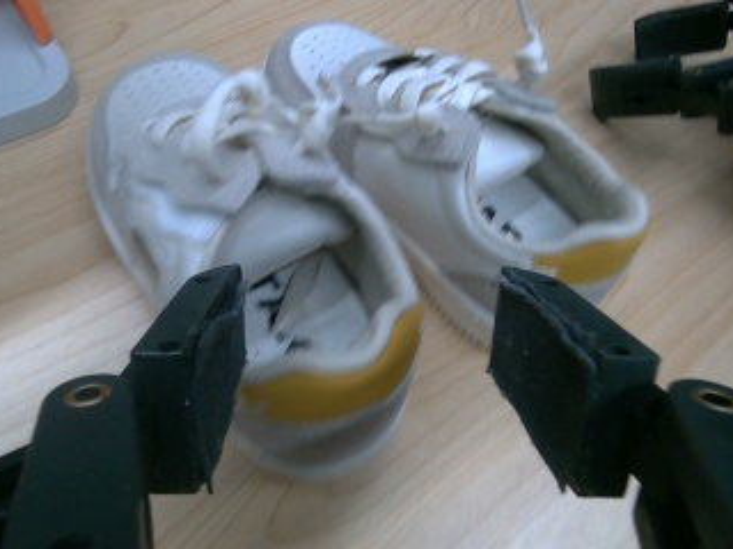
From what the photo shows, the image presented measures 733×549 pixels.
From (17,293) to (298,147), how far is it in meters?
0.12

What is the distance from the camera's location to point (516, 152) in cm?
17.3

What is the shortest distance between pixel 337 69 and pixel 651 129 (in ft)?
0.57

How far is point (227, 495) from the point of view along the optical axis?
0.491ft

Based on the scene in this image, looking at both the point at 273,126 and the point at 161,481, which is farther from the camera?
the point at 273,126

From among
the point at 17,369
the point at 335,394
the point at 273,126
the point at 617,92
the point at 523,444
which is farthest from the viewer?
the point at 617,92

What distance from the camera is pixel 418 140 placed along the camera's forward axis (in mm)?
146

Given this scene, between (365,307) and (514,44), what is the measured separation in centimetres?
19.9

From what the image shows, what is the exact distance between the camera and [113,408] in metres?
0.06

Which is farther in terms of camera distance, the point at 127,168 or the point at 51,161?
the point at 51,161

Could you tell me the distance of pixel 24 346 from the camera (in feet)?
0.51

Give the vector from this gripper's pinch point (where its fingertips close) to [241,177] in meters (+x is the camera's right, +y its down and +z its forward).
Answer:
(-0.031, -0.032, 0.007)

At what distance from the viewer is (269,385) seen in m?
0.10

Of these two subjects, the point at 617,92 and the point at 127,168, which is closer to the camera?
the point at 127,168

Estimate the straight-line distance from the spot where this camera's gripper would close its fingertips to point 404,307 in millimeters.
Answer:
11

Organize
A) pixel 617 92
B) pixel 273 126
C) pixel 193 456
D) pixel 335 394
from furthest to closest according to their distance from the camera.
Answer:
1. pixel 617 92
2. pixel 273 126
3. pixel 335 394
4. pixel 193 456

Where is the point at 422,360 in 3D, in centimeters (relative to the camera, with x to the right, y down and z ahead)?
(2.0, 3.1, 18.4)

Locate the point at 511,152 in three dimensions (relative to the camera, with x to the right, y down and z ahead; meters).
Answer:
(0.049, -0.041, 0.173)

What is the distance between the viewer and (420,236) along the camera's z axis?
0.17 meters

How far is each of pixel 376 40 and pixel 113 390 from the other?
18.8 centimetres

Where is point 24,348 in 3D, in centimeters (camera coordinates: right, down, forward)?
(-11.3, 2.5, 15.5)

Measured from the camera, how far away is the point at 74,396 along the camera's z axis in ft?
0.21

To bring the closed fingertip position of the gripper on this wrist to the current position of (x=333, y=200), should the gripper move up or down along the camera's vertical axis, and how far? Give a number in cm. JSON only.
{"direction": "up", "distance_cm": 2.7}

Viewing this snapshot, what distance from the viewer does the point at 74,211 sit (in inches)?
7.07

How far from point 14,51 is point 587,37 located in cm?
29.2

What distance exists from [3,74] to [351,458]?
201mm

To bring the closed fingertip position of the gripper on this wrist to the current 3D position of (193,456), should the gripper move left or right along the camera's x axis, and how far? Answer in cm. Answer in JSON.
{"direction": "left", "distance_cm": 2.4}
